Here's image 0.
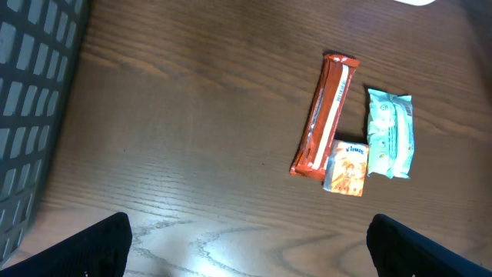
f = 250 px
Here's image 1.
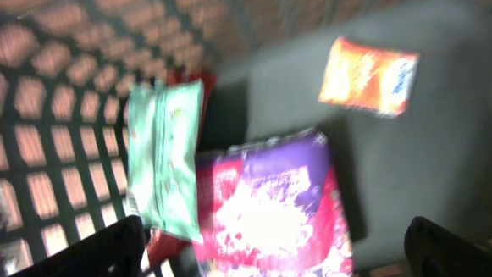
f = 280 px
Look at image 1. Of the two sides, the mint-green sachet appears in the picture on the left.
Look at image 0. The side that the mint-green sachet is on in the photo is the right.
